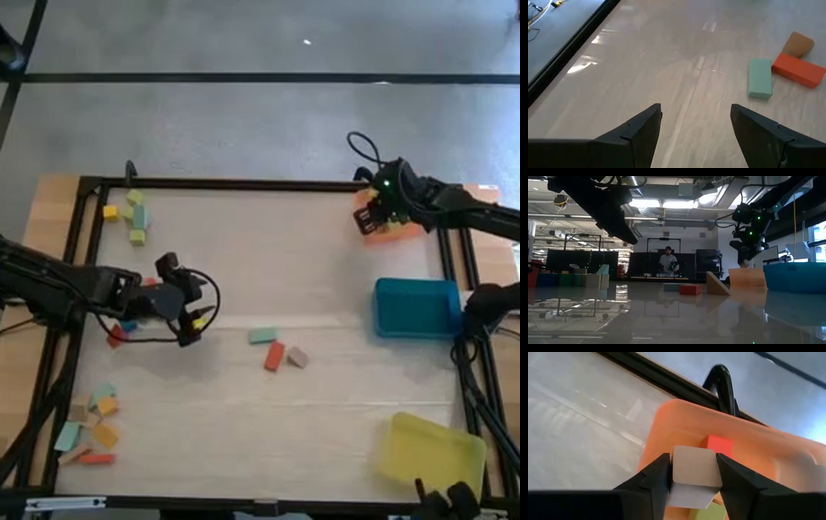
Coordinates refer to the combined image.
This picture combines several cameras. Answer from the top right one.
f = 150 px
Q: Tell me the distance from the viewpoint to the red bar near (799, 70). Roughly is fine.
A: The red bar near (799, 70) sits about 21 cm away.
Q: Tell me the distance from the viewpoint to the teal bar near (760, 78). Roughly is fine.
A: The teal bar near (760, 78) sits about 21 cm away.
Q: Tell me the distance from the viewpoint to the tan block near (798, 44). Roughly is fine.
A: The tan block near (798, 44) sits about 22 cm away.
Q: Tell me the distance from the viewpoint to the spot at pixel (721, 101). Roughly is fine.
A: The spot at pixel (721, 101) sits about 22 cm away.
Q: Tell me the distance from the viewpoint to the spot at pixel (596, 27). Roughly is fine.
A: The spot at pixel (596, 27) sits about 39 cm away.
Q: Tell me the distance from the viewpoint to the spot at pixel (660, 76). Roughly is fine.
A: The spot at pixel (660, 76) sits about 27 cm away.
